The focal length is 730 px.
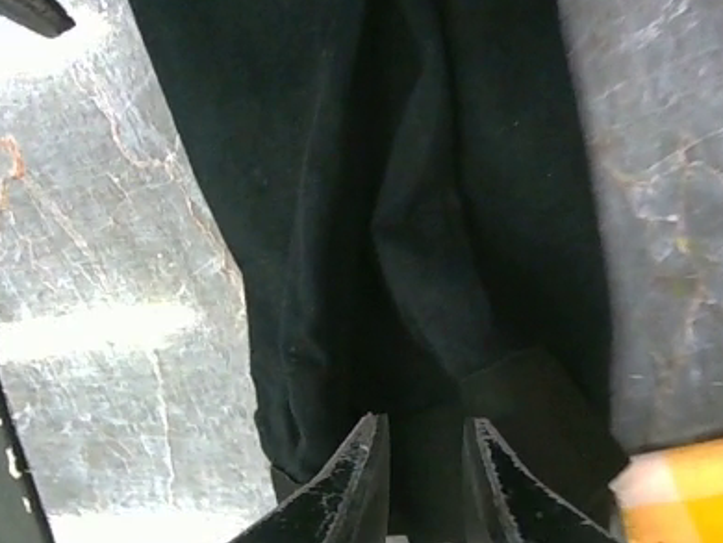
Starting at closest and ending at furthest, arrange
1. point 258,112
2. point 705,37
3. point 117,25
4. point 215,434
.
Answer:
point 705,37, point 258,112, point 117,25, point 215,434

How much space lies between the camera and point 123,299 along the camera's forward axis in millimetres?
259

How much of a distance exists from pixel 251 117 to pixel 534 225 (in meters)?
0.08

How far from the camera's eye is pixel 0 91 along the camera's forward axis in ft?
0.85

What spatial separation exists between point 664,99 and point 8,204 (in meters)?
0.22

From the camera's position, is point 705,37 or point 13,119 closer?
point 705,37

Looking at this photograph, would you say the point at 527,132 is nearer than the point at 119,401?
Yes

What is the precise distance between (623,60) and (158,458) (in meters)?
0.21

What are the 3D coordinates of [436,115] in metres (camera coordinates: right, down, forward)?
(0.019, -0.038, 0.181)

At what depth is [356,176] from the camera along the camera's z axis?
0.618ft

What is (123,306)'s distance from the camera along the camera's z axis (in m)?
0.26

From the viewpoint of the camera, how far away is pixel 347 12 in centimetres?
18.3

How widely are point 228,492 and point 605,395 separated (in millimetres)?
140

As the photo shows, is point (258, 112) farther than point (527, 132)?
Yes

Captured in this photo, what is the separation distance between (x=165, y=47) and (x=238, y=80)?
0.03 m

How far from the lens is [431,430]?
19.5 cm

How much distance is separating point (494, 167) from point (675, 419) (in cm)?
8.8

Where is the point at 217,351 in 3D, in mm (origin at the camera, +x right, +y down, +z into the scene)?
(-48, 27, 249)

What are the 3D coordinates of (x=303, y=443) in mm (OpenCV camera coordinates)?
(-16, 48, 201)

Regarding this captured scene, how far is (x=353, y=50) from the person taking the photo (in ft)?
0.60

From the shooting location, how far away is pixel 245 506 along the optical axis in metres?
0.26

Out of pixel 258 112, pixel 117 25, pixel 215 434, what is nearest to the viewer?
pixel 258 112

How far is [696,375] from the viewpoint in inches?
7.51
